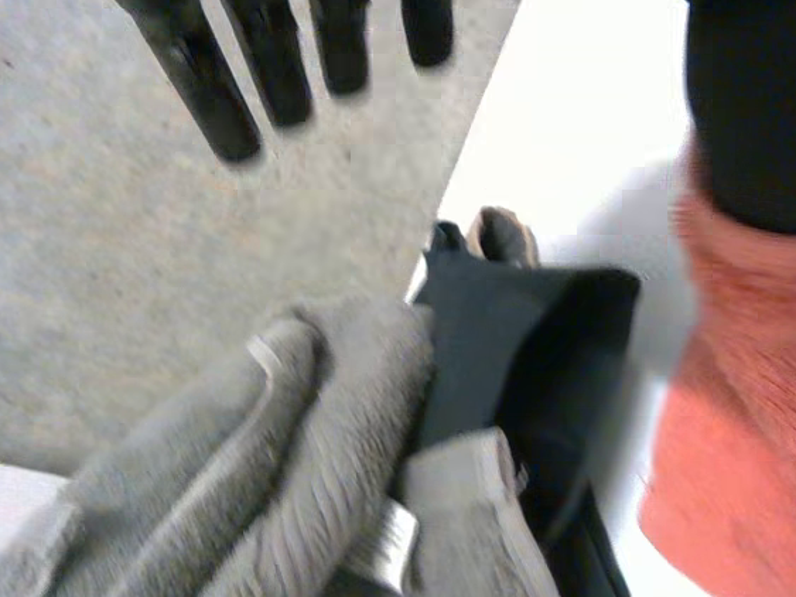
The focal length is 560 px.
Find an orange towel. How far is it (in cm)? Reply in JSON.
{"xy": [769, 504], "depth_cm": 12.9}
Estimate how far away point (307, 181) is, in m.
0.510
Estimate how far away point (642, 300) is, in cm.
19.8
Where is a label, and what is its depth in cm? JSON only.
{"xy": [379, 555], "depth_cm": 17.8}
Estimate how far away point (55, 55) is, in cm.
44.5
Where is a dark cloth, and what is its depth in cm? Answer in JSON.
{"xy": [530, 341], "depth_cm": 17.4}
